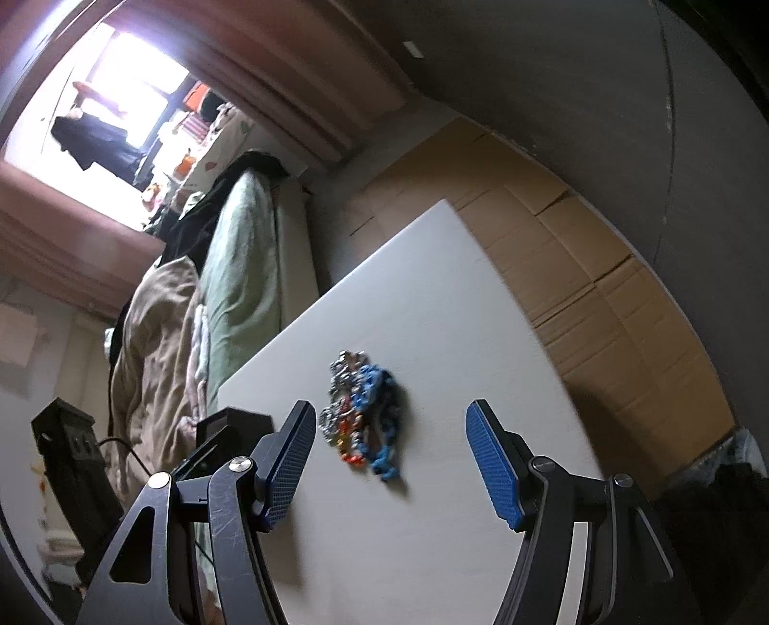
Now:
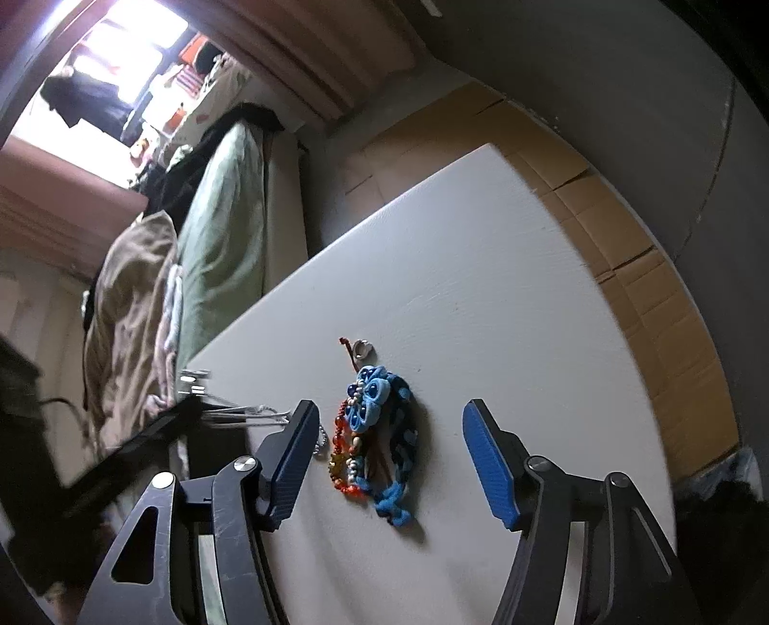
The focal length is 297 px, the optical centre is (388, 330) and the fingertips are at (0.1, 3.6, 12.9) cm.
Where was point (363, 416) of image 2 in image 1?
[365, 398]
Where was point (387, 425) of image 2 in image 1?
[378, 404]
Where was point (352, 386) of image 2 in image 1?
[354, 380]
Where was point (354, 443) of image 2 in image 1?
[357, 420]
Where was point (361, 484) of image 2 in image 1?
[362, 448]
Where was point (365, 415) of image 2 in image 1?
[367, 396]
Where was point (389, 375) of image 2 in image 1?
[380, 369]
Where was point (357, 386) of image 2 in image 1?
[359, 379]
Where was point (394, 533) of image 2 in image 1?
[384, 487]
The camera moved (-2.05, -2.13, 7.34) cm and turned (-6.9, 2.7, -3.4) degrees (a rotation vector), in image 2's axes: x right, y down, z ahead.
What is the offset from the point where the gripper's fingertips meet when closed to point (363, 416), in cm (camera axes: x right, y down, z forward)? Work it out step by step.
Match in image 1: (365, 398)
Lens distortion: small
Corrected for the turn = (365, 398) rotated by (6.9, -2.7, 3.4) degrees = (349, 360)
Shift in y = 360 - 416 = -56 px
Pixels from centre = 360 - 330 = 30 px
Depth = (focal length * move down - pixels from centre * move ahead) / shift = (297 * (-2.13) - 30 * 7.34) / (-56) = (-632.61 - 220.2) / (-56) = -852.81 / (-56) = 15.2 cm
Right of the camera ≈ -1.3 cm
Down from the camera ≈ 4.6 cm
Offset = (right, down, depth) - fingertips = (-1.3, 4.6, 15.2) - (0.1, 3.6, 12.9) = (-1.4, 1.0, 2.3) cm
Is that point where the fingertips would close? no
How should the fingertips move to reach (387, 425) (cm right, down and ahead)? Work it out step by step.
Match in image 1: (378, 404)
Lens distortion: small
Corrected for the turn = (378, 404) rotated by (6.9, -2.7, 3.4) degrees = (361, 366)
Shift in y = 366 - 425 = -59 px
Pixels from centre = 366 - 330 = 36 px
Depth = (focal length * move down - pixels from centre * move ahead) / shift = (297 * (-2.13) - 36 * 7.34) / (-59) = (-632.61 - 264.24) / (-59) = -896.85 / (-59) = 15.2 cm
Right of the camera ≈ -0.1 cm
Down from the camera ≈ 5.1 cm
Offset = (right, down, depth) - fingertips = (-0.1, 5.1, 15.2) - (0.1, 3.6, 12.9) = (-0.2, 1.5, 2.3) cm
Is that point where the fingertips would close? no
